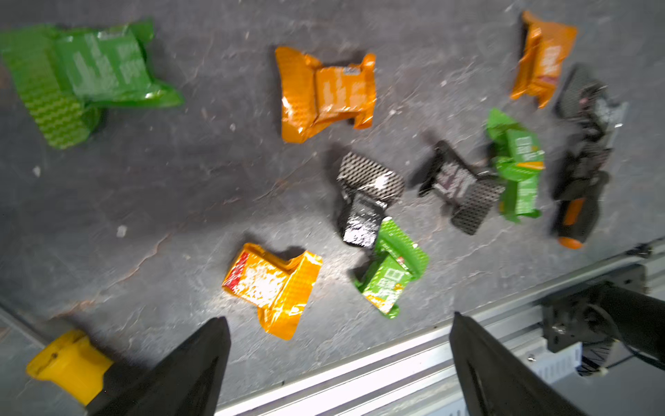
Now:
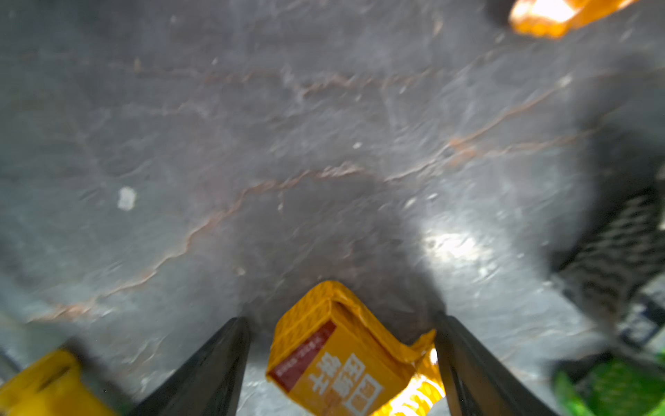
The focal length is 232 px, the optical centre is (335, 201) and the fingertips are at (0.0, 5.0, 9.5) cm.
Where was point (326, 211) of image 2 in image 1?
[227, 219]
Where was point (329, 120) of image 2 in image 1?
[223, 180]
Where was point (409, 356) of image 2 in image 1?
[290, 266]
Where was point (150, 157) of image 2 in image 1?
[135, 208]
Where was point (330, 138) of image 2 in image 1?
[224, 187]
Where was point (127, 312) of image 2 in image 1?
[120, 296]
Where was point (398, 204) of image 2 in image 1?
[261, 210]
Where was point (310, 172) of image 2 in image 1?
[217, 203]
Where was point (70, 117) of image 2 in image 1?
[90, 196]
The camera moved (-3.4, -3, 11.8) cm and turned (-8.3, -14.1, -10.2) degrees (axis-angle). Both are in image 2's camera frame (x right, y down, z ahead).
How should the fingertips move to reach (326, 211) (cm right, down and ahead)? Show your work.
Same point in image 1: (227, 219)
Lens distortion: small
With the camera's turn undone = (227, 219) rotated by (8.3, 14.1, 10.2) degrees = (292, 172)
Parallax in y = 172 − 211 = -39 px
Pixels from centre = 172 − 201 = -29 px
Depth = (focal length × move down − pixels from centre × move ahead) ÷ parallax = (232 × (-3) − (-29) × 11.8) ÷ (-39) = (-696 − (-342.2)) ÷ (-39) = -353.8 ÷ (-39) = 9.1 cm
Right of the camera = (x − centre x) × depth ÷ focal length = (326 − 335) × 9.1 ÷ 232 = -0.4 cm
Down from the camera = (y − centre y) × depth ÷ focal length = (211 − 201) × 9.1 ÷ 232 = 0.4 cm
Offset = (right, down, depth) − fingertips = (-0.4, 0.4, 9.1) − (0.0, 5.0, 9.5) = (-0.4, -4.6, -0.4) cm
Is that point where the fingertips would close? no
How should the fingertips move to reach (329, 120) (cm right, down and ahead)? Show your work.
Same point in image 1: (223, 180)
Lens distortion: small
With the camera's turn undone = (223, 180) rotated by (8.3, 14.1, 10.2) degrees = (293, 135)
Parallax in x = 293 − 329 = -36 px
Pixels from centre = 293 − 335 = -42 px
Depth = (focal length × move right − pixels from centre × move ahead) ÷ parallax = (232 × (-3.4) − (-42) × 11.8) ÷ (-36) = (-788.8 − (-495.6)) ÷ (-36) = -293.2 ÷ (-36) = 8.1 cm
Right of the camera = (x − centre x) × depth ÷ focal length = (329 − 335) × 8.1 ÷ 232 = -0.2 cm
Down from the camera = (y − centre y) × depth ÷ focal length = (120 − 201) × 8.1 ÷ 232 = -2.8 cm
Offset = (right, down, depth) − fingertips = (-0.2, -2.8, 8.1) − (0.0, 5.0, 9.5) = (-0.2, -7.8, -1.4) cm
Is that point where the fingertips would close? no
